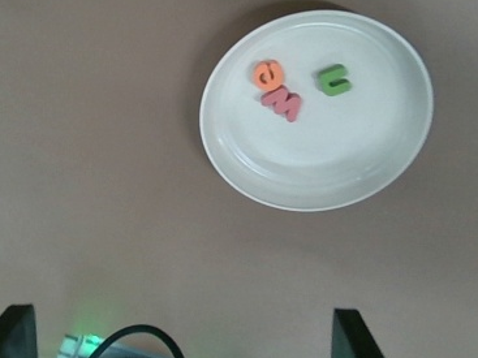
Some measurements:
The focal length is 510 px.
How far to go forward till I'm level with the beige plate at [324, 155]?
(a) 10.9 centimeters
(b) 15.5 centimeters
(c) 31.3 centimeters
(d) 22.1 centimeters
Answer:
(c)
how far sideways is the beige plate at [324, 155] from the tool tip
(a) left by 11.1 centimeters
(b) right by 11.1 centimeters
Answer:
(b)
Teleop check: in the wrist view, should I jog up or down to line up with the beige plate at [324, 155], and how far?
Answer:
up by 0.5 centimeters
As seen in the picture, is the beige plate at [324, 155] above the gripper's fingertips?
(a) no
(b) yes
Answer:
(b)
